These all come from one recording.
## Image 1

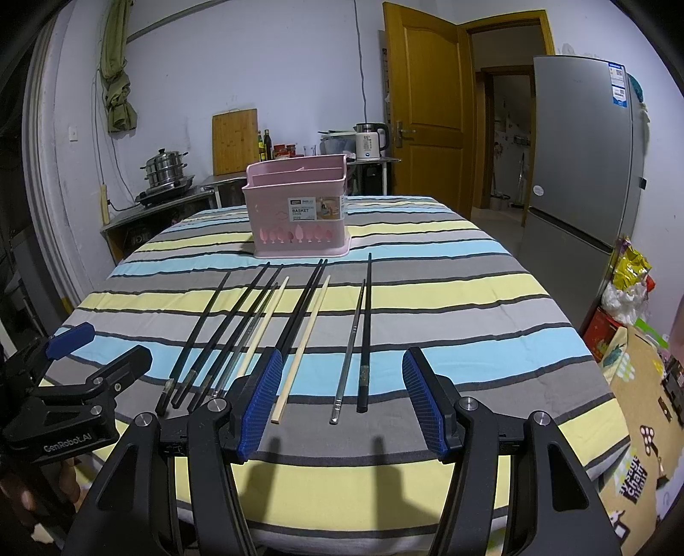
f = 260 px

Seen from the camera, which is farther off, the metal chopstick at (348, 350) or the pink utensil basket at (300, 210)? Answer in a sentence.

It's the pink utensil basket.

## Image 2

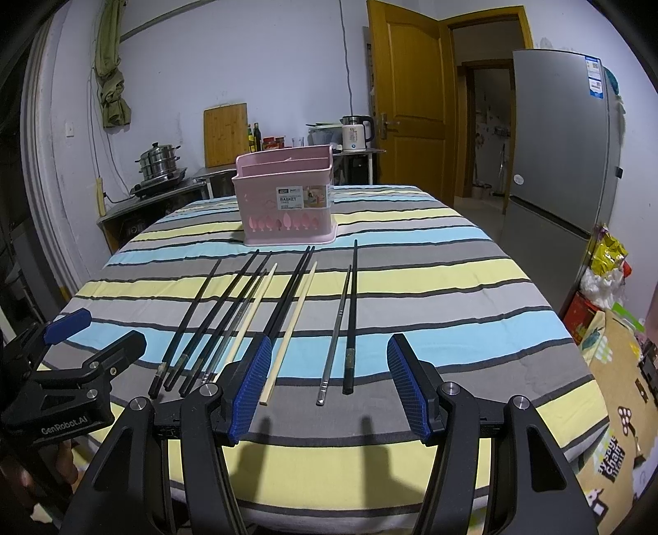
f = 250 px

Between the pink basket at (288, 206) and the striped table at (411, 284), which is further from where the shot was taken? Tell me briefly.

The pink basket, I'd say.

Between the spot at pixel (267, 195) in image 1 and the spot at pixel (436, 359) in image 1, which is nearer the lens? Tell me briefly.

Closer: the spot at pixel (436, 359) in image 1

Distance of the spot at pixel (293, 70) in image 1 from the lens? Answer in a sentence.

That's 133.9 centimeters.

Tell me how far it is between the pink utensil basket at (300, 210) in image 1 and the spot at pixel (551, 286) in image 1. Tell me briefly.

Approximately 117.3 centimeters.

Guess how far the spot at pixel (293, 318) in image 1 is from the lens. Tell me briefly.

Estimated at 26.0 centimeters.

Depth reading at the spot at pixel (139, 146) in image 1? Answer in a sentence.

It's about 119.8 centimeters away.

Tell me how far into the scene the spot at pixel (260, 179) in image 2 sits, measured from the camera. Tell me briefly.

Approximately 32.7 centimeters.

